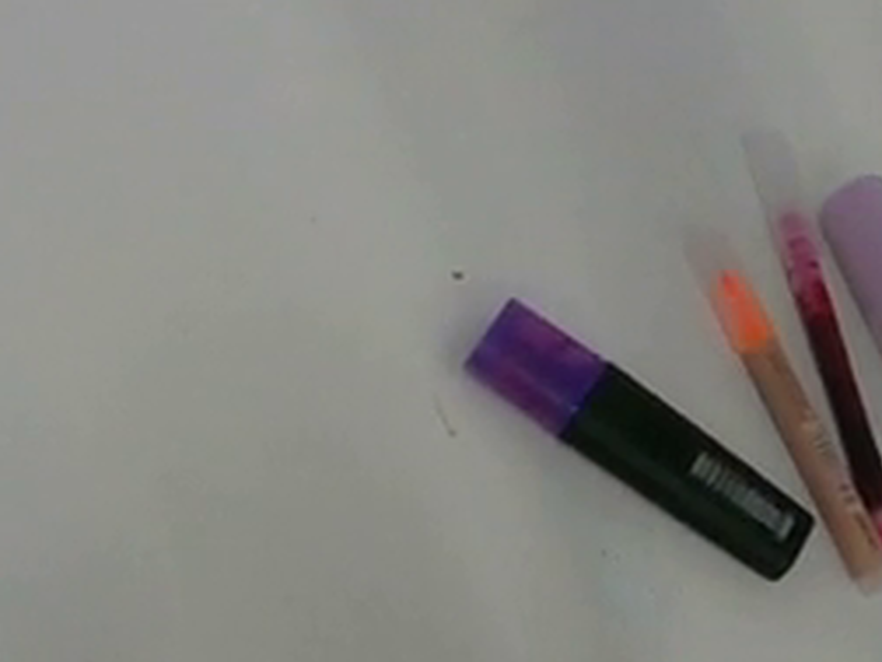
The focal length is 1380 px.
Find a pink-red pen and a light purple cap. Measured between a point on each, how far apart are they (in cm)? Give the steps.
Pink-red pen: at (771, 162), depth ≈ 44.2 cm
Light purple cap: at (530, 362), depth ≈ 36.9 cm
Gap across the image ≈ 10.5 cm
Depth gap = 44.2 - 36.9 = 7.3 cm
Straight-line distance = sqrt(gap across the image^2 + depth gap^2) = sqrt(10.5^2 + 7.3^2) = 12.8 cm
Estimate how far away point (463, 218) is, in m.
0.40
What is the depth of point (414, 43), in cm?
41.5
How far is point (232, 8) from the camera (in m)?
0.40
